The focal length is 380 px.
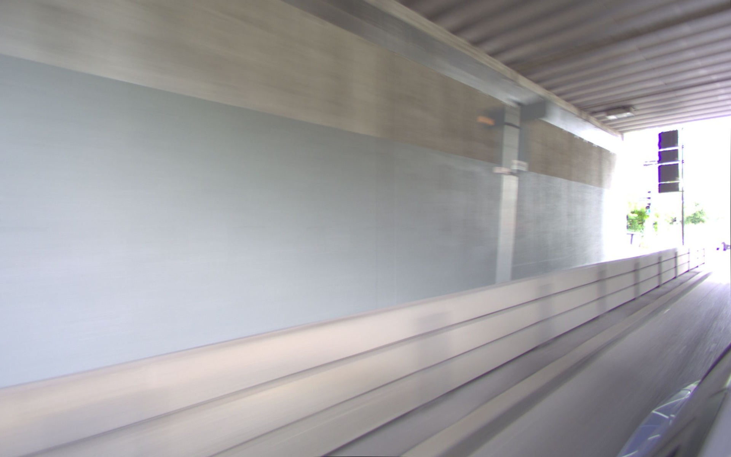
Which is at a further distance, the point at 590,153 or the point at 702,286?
the point at 590,153

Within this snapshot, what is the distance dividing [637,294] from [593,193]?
6.32 metres

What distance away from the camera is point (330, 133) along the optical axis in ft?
16.9

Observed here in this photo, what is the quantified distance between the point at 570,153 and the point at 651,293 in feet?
16.0

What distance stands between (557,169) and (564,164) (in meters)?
0.49

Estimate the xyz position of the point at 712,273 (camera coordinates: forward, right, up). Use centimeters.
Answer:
(1131, 1054, -141)

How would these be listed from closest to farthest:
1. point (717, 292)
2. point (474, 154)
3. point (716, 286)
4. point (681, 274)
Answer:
point (474, 154)
point (717, 292)
point (716, 286)
point (681, 274)

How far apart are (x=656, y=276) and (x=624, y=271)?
8.05ft

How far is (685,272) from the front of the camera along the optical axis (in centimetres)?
1075

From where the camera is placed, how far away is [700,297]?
7.88 metres

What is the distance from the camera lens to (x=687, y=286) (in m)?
8.43

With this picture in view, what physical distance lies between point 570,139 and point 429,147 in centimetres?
671

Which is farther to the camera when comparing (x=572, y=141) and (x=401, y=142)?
(x=572, y=141)

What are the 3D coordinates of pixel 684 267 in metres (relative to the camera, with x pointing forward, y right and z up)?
(10.29, 8.82, -1.13)

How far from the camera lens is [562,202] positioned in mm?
10649

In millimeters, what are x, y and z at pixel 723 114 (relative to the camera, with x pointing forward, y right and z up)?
(12650, 12140, 3517)

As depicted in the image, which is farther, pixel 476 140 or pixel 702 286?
pixel 702 286

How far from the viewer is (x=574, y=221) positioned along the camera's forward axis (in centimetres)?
1121

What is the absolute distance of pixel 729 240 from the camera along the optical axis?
27464 mm

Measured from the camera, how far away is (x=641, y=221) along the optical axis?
1074 inches

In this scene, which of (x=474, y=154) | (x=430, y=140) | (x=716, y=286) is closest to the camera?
(x=430, y=140)

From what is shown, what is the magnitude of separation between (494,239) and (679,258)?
5.81 metres

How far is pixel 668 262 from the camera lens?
890 centimetres
